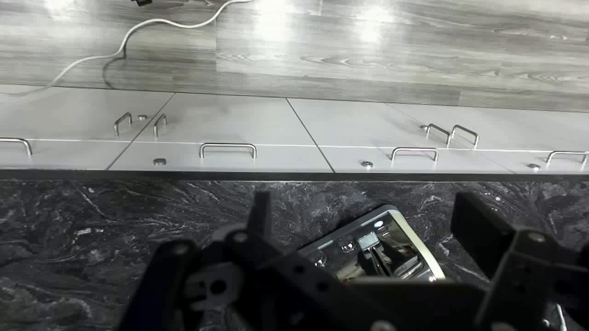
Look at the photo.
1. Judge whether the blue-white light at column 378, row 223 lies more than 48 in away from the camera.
No.
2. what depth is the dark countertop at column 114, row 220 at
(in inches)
21.3 in, roughly.
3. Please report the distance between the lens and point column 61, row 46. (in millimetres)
It's roughly 1031 mm from the lens.
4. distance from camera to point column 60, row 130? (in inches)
Close to 26.5 in.
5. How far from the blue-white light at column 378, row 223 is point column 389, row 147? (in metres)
approx 0.282 m
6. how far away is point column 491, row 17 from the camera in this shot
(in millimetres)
1391 mm.
